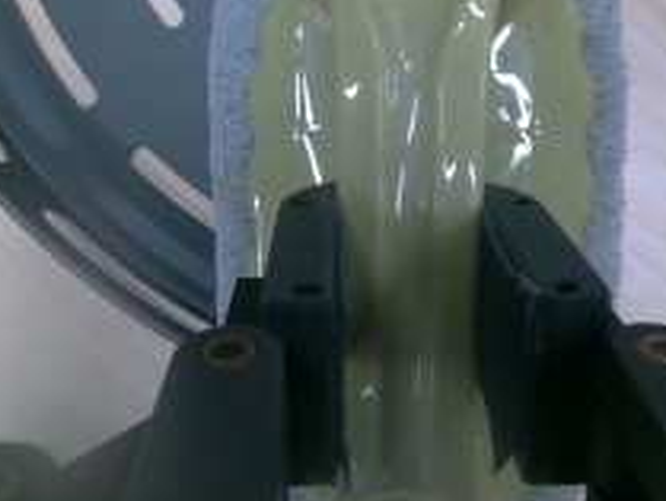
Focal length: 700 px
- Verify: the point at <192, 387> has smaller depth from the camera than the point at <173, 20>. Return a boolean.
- True
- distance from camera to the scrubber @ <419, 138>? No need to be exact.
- About 0.10 metres.
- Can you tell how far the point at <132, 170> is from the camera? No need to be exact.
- About 0.24 metres.
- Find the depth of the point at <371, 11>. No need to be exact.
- About 0.10 metres.
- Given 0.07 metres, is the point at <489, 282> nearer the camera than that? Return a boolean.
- False
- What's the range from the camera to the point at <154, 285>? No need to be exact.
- About 0.24 metres.
